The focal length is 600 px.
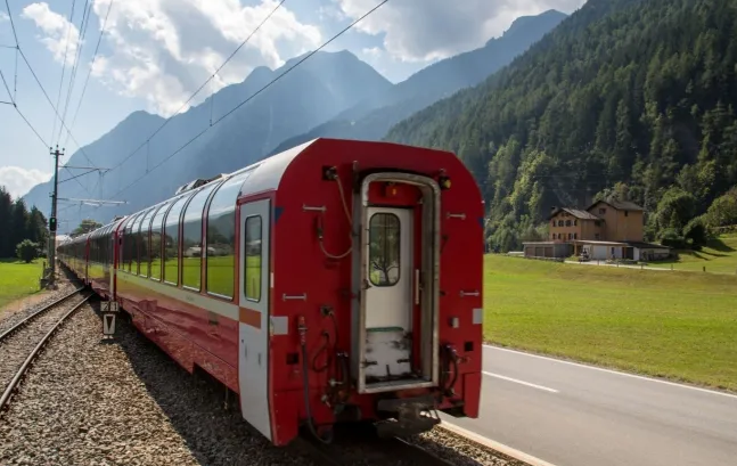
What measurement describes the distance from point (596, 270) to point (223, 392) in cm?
5279

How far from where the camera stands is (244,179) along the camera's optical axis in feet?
23.7

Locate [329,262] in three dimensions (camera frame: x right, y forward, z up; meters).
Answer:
(-0.40, 6.09, -0.30)

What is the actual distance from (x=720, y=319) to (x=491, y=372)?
1563cm

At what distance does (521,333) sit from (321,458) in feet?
42.0

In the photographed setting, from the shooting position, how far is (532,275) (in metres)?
60.6

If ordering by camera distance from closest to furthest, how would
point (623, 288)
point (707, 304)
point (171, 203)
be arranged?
point (171, 203), point (707, 304), point (623, 288)

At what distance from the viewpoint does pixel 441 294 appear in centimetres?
657

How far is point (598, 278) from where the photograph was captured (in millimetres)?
52637

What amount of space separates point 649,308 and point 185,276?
2478 centimetres

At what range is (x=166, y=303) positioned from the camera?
1063 cm

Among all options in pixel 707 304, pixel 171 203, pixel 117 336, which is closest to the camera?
pixel 171 203

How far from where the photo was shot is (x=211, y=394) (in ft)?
31.0

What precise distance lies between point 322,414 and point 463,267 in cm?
224

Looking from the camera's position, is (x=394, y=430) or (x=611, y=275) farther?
(x=611, y=275)

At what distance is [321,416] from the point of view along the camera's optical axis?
5.98m

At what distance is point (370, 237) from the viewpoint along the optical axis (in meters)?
6.36

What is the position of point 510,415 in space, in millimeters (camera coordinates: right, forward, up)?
(2102, 8765, -2692)

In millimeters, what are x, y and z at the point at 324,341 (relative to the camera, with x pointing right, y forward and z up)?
(-449, 5998, -1092)

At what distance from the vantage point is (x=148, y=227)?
12639 millimetres

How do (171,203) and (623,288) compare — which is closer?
(171,203)

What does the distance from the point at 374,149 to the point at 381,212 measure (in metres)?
0.68

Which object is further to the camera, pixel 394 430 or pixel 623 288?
pixel 623 288
